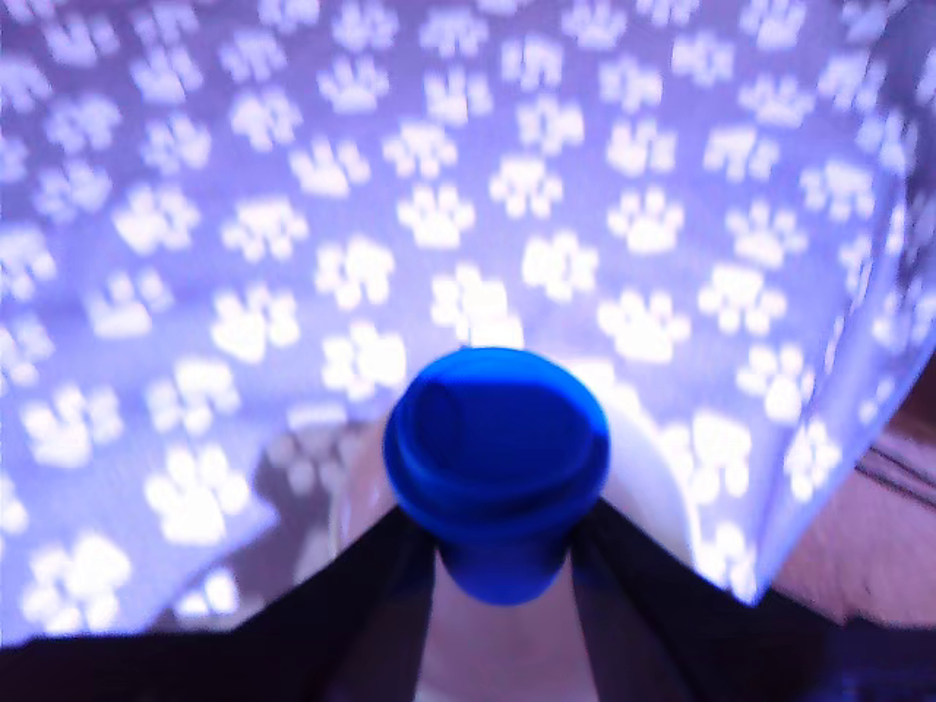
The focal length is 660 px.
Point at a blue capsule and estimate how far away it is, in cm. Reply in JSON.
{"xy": [497, 457], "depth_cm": 9.1}
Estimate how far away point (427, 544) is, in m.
0.112
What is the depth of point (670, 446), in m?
0.234
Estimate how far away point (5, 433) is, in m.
0.234
